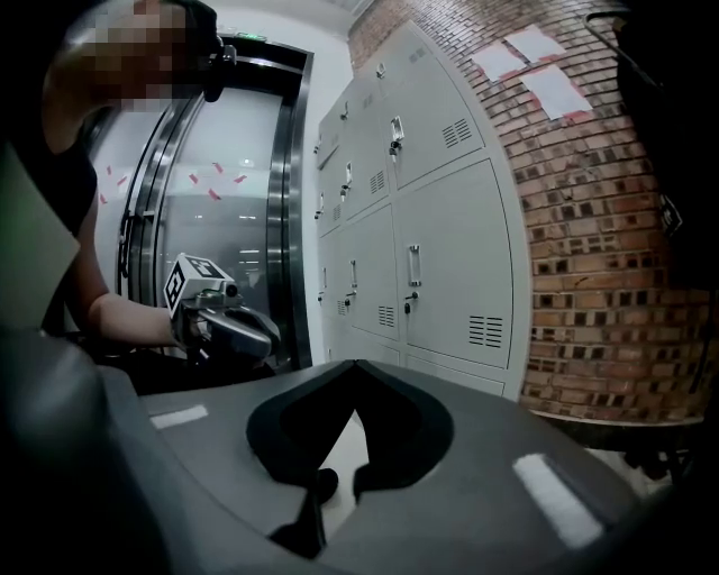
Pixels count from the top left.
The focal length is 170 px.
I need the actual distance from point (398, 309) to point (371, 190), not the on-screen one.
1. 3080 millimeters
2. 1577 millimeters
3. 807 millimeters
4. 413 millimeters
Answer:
4
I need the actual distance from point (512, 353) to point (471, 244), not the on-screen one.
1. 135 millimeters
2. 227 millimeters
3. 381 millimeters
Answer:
2
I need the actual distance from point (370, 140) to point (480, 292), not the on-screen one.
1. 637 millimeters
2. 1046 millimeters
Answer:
1
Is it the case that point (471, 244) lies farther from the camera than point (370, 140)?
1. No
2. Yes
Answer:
1
